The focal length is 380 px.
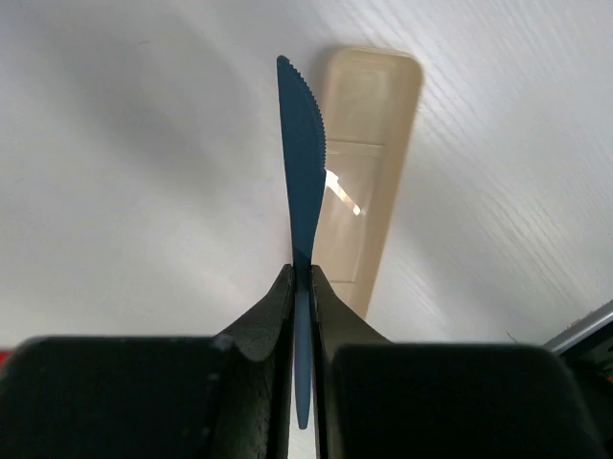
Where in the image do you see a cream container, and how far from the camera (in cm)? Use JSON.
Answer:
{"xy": [369, 143], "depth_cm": 21.1}

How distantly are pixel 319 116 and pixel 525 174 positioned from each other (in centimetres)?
17.3

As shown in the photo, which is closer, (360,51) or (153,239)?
(360,51)

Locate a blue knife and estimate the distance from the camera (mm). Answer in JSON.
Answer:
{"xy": [302, 163], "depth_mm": 124}

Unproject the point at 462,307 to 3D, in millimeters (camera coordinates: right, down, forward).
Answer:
(116, 59, 282)

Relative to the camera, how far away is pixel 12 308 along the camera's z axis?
0.235 m

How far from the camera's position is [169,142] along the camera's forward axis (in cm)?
19.8

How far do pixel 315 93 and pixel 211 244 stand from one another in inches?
4.24

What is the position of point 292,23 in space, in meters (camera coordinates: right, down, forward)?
(-0.007, -0.099, 0.179)

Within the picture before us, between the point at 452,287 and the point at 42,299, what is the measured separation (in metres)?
0.274

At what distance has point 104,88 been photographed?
0.182 meters

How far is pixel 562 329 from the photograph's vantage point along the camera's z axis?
1.011ft

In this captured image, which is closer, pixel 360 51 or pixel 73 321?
pixel 360 51

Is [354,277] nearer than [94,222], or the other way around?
[94,222]

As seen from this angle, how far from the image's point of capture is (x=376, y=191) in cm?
22.6

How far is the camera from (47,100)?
7.15 inches

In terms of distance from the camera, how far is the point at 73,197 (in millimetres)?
206

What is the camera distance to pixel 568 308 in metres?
0.297

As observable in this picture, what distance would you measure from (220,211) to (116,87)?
82 mm
